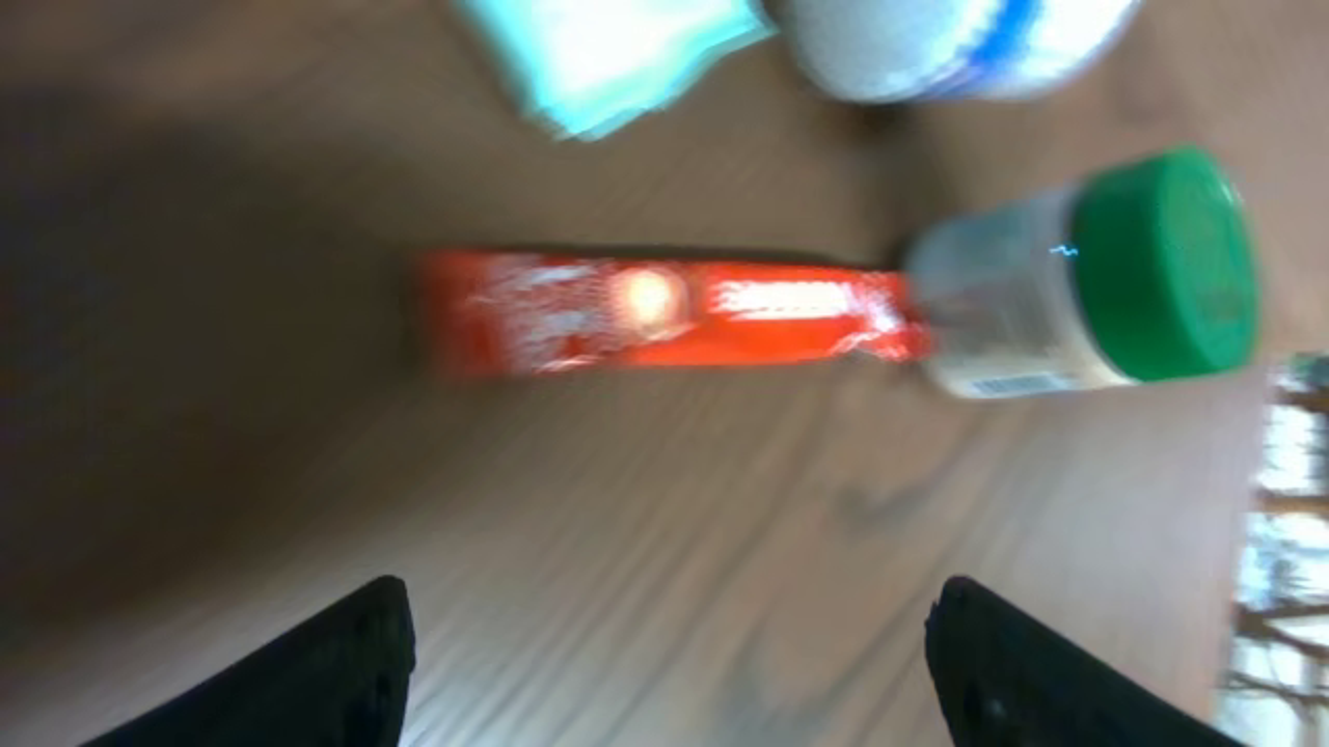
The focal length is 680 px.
if the fingers only open to 4 cm, is the red pouch too wide for them? Return a boolean.
=> False
To drag the red pouch across to the white bottle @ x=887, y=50, does it go up or down in the image?
=> up
To get the white bottle over to the teal packet, would it have to go right or left in the image?
=> left
For a robot that picked up the red pouch, which way would it carry it to reach the white bottle, left or right in the frame?
=> right
